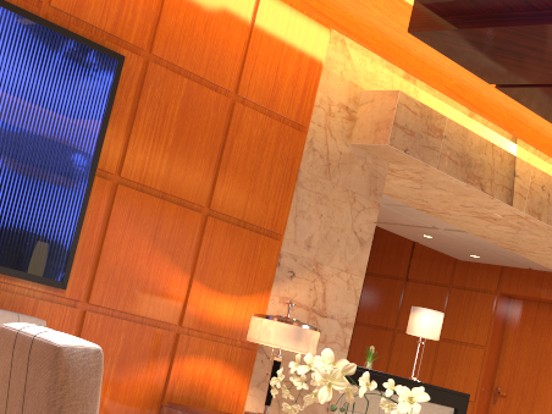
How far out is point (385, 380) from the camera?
37.3 feet

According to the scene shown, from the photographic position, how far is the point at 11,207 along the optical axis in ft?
19.7

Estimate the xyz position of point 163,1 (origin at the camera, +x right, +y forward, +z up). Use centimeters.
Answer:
(-71, 679, 129)

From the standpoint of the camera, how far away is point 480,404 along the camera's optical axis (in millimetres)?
15566

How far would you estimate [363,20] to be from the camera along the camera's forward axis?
325 inches

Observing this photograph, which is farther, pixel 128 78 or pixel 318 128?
pixel 318 128

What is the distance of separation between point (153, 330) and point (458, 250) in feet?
26.4

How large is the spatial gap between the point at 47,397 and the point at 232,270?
496cm

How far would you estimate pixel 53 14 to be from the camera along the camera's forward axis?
6.20 meters

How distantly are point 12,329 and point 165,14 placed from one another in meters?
4.28

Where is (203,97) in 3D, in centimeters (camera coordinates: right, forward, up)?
(-48, 708, 72)

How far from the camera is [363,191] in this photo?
844 centimetres

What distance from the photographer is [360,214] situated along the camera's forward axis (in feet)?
27.7

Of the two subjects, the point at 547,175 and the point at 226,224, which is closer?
the point at 226,224

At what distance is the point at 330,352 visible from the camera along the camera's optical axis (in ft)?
13.2

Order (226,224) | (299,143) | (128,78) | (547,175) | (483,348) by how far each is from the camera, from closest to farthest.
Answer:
1. (128,78)
2. (226,224)
3. (299,143)
4. (547,175)
5. (483,348)

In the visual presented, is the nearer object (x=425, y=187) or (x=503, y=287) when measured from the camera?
(x=425, y=187)

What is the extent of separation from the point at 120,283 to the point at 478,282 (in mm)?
10087

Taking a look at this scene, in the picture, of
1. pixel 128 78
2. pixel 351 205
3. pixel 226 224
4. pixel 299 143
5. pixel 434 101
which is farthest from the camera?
pixel 434 101

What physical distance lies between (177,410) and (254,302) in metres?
1.16

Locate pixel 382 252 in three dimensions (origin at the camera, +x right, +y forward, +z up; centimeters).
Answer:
(168, 1723, -71)

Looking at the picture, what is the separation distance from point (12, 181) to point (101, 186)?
0.67 m

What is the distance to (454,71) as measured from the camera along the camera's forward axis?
9.19 m
